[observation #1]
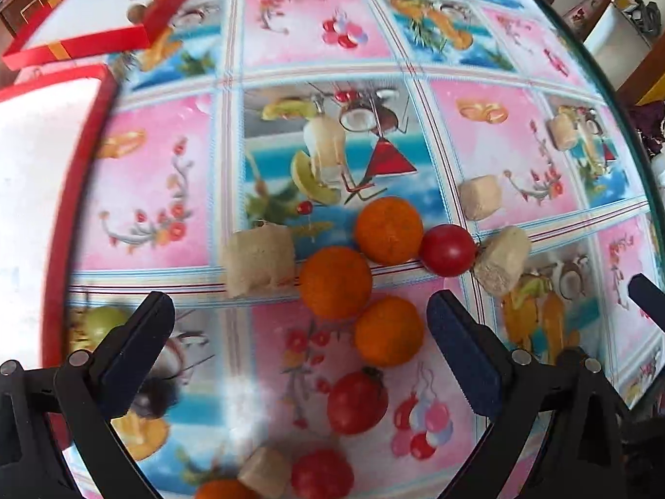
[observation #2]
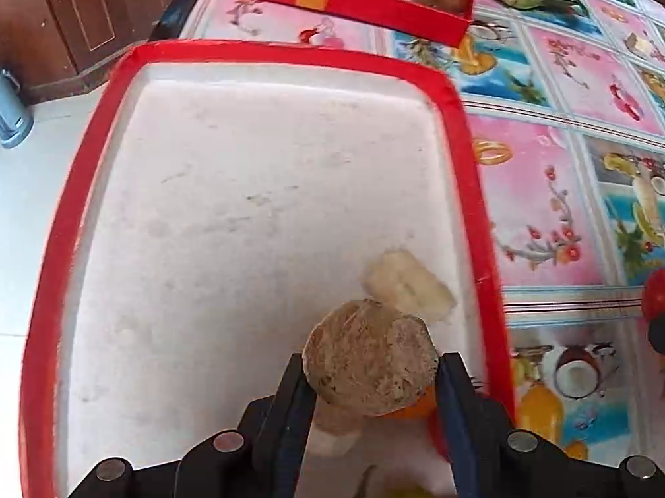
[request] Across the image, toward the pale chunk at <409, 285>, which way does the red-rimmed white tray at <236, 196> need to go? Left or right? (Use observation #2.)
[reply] right
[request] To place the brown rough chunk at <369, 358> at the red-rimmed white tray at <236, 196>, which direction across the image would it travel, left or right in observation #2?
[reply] left
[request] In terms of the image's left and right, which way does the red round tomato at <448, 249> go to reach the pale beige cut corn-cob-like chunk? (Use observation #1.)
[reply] left
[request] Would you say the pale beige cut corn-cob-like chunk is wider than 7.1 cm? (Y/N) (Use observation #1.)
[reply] N.
